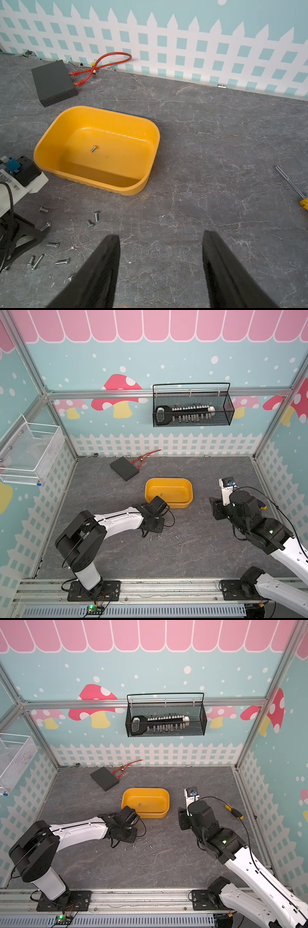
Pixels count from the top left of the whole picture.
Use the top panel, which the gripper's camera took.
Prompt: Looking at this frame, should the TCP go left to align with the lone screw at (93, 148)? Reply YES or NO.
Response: YES.

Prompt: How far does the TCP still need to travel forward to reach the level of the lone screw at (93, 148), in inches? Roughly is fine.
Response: 12 inches.

